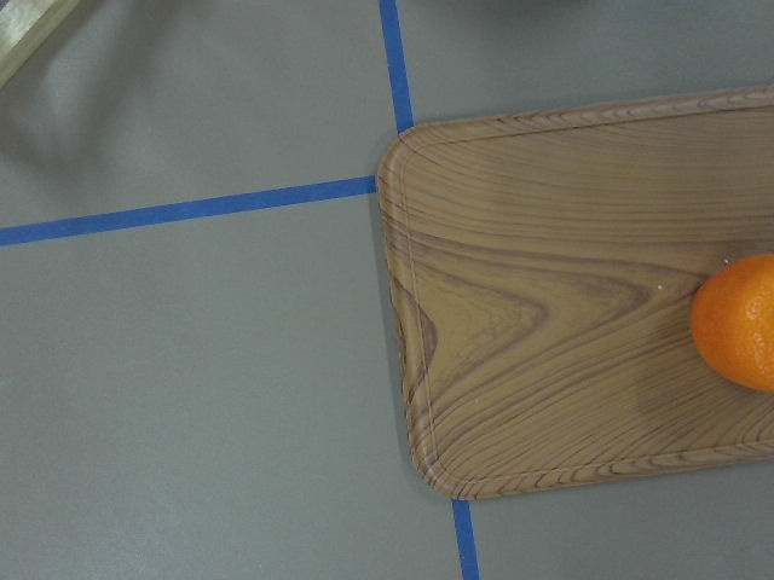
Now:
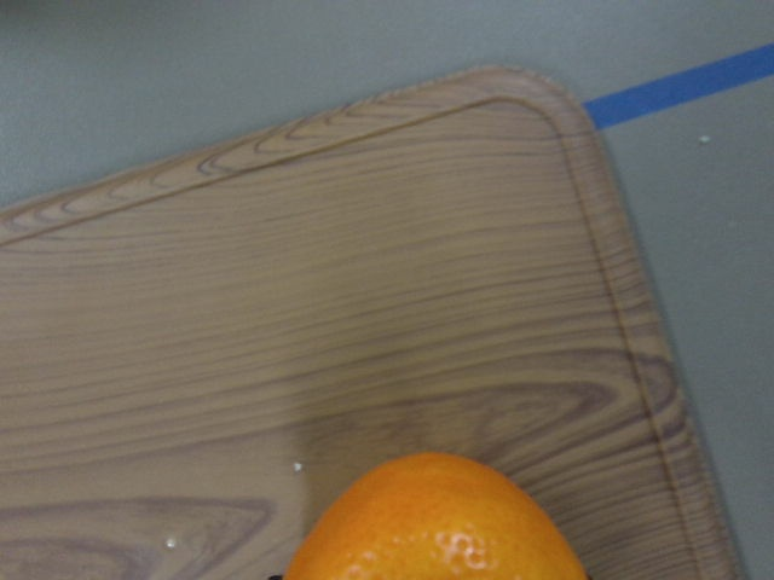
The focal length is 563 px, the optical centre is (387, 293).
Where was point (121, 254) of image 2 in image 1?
[654, 141]
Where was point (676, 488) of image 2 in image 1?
out of view
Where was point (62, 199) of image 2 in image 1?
[627, 107]
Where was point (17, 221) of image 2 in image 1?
[603, 114]
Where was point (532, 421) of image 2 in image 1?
out of view
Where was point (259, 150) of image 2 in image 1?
[729, 100]
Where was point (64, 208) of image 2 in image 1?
[629, 112]
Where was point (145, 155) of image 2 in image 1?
[658, 90]
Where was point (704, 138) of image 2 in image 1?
out of view
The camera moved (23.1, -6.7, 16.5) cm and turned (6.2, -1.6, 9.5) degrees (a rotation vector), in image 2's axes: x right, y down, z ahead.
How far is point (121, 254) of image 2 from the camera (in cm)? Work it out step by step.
Same point in image 1: (654, 141)
Lens distortion: small
With the camera's turn undone = (654, 141) rotated by (-6.2, 1.6, -9.5) degrees = (642, 161)
Shift in x = 642 - 121 = 521 px
Pixels from centre = 642 - 387 = 255 px
Depth = (focal length * move right - pixels from centre * move ahead) / shift = (563 * 23.1 - 255 * 16.5) / 521 = (13005.3 - 4207.5) / 521 = 8797.8 / 521 = 16.9 cm
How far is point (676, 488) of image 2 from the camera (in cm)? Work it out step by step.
Same point in image 1: out of view, so can't triangulate
Depth ≈ 16.1 cm
